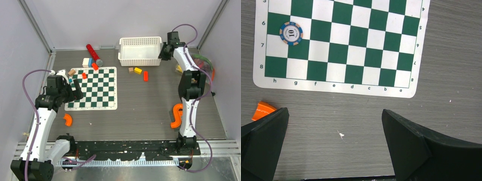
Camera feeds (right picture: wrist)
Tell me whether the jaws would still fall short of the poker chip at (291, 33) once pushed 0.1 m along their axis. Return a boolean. true
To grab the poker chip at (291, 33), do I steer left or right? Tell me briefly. left
